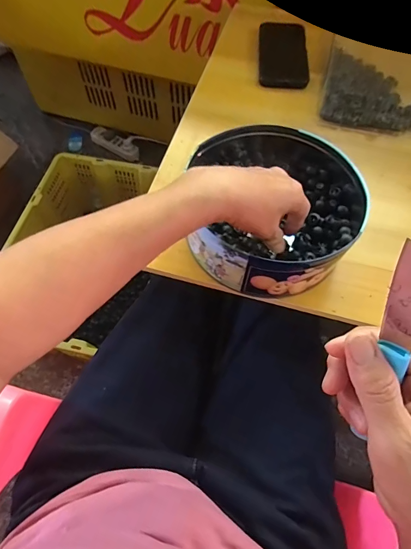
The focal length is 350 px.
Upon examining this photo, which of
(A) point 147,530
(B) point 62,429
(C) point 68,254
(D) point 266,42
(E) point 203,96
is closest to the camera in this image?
(C) point 68,254

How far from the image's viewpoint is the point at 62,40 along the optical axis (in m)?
1.12

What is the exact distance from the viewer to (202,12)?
2.473 ft

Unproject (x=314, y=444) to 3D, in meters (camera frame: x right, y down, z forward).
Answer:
(0.124, 0.193, 0.401)

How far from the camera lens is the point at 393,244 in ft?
1.40

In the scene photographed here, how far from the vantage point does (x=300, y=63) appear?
57.2 cm

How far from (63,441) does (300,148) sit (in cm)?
45.6

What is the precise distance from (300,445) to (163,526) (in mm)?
176

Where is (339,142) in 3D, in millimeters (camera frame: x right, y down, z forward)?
(192, -189, 504)

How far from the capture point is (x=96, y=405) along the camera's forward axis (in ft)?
1.47

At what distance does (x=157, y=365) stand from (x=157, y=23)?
760 millimetres

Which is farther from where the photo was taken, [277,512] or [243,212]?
[277,512]

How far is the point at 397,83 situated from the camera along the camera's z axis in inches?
21.83

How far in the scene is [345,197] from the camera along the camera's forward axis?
41.3 cm

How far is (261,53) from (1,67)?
1197 millimetres

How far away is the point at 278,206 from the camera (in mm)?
321

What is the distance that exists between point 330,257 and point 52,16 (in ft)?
3.94

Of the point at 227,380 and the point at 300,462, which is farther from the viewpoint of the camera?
the point at 227,380

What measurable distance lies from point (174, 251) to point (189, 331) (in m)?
0.16

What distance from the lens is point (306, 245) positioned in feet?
1.30

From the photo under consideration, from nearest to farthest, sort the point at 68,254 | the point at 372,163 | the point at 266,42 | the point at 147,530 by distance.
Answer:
the point at 68,254
the point at 147,530
the point at 372,163
the point at 266,42

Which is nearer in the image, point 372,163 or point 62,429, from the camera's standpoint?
point 62,429

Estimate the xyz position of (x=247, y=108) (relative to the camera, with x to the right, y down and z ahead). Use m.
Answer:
(0.065, -0.256, 0.545)
